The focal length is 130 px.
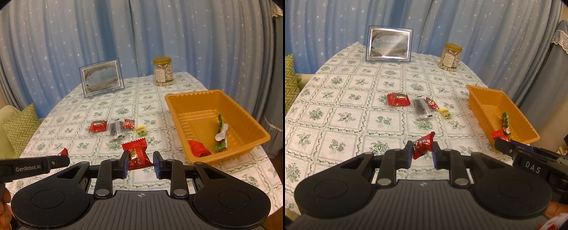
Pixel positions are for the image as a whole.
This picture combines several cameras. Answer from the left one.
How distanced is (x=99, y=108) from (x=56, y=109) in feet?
1.033

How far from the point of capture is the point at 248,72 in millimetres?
847

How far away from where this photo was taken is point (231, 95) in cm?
103.6

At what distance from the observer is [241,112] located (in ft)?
0.949

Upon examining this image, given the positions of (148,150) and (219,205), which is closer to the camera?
(219,205)

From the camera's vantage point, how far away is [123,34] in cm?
69.5

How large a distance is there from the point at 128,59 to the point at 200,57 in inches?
21.33

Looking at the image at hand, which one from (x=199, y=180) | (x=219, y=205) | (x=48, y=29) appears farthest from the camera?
(x=48, y=29)

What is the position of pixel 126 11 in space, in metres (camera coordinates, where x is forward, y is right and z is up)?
(0.611, -0.090, 0.694)

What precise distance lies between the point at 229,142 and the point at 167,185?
207mm

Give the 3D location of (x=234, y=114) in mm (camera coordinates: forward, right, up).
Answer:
(320, 277, 24)

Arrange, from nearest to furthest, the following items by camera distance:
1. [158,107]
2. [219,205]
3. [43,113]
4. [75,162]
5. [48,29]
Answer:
[219,205] < [75,162] < [158,107] < [48,29] < [43,113]

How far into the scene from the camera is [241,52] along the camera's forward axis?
30.30 inches

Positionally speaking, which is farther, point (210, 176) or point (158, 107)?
point (158, 107)

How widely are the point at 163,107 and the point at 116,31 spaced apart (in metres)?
0.602

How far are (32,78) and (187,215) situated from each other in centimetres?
139.5

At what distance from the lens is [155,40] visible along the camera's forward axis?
788 mm

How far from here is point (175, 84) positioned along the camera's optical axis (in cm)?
65.8

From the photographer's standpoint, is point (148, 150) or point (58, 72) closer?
point (148, 150)

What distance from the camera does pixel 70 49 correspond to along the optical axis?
766 mm

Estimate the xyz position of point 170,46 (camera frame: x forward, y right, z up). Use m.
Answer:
(0.772, 0.196, 0.515)

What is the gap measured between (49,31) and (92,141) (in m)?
0.977

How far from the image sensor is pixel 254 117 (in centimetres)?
102.2
